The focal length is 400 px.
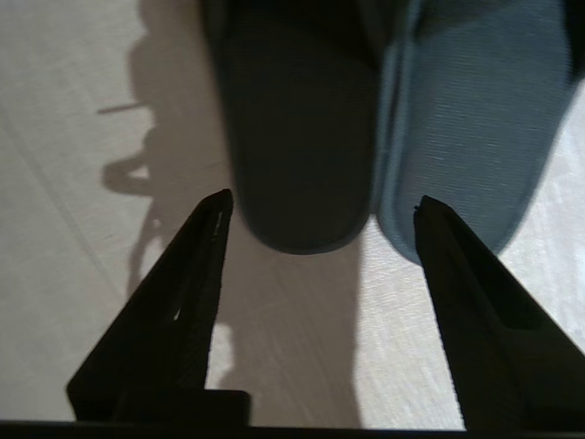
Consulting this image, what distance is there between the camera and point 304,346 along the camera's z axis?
0.826ft

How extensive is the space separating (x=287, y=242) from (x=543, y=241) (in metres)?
0.147

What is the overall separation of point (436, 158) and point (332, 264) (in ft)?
0.270

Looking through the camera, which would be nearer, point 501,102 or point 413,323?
point 501,102

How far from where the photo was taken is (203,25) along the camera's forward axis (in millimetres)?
190

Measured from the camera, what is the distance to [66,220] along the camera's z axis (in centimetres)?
22.7

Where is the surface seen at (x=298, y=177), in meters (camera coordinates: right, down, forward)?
(0.003, -0.022, 0.208)

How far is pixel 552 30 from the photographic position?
0.582 ft

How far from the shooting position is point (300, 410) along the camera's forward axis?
0.270 metres

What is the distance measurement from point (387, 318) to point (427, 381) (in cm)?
5.8

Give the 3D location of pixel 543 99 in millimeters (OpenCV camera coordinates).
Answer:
(120, -58, 188)

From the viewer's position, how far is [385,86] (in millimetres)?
189

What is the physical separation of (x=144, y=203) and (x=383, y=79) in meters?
0.143

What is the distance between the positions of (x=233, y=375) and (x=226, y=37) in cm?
20.5

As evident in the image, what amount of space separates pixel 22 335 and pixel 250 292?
0.518 feet

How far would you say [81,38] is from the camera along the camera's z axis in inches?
7.59

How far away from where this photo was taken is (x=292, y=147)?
0.202m

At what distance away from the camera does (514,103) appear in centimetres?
18.9

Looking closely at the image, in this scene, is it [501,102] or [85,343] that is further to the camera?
[85,343]

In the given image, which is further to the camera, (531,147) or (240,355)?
(240,355)

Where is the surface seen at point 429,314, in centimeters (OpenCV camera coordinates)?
(8.5, 5.9, 24.3)
